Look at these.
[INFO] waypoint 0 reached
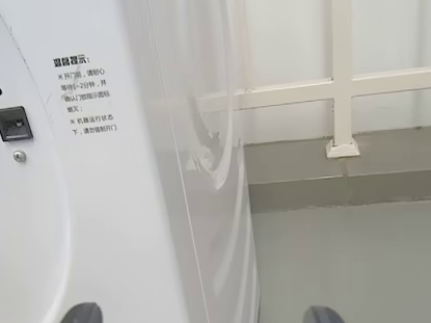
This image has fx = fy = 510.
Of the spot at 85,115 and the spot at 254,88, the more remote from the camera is the spot at 254,88.
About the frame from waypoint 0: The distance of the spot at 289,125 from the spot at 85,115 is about 0.88 m.
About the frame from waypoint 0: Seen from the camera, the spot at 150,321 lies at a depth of 0.35 m.
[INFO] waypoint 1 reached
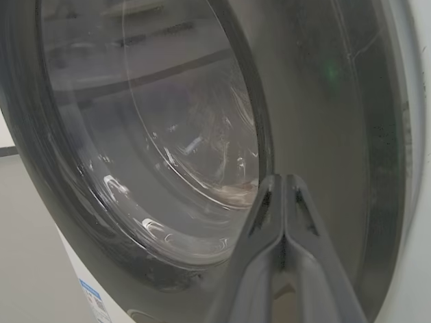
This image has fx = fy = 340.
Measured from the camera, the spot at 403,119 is 0.12 m away.
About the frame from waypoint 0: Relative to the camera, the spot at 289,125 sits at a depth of 1.15 m.
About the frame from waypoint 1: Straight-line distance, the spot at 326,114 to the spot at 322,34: 0.03 m.
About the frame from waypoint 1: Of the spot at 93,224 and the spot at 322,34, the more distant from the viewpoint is the spot at 93,224.
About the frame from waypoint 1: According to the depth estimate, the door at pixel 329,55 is 0.12 m from the camera.
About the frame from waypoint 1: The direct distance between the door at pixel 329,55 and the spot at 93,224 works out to 0.32 m.
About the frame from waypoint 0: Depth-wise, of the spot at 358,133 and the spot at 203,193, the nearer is the spot at 203,193.
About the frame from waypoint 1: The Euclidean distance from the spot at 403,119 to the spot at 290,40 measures 0.05 m.
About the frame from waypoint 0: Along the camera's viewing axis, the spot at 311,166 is 1.10 m out.
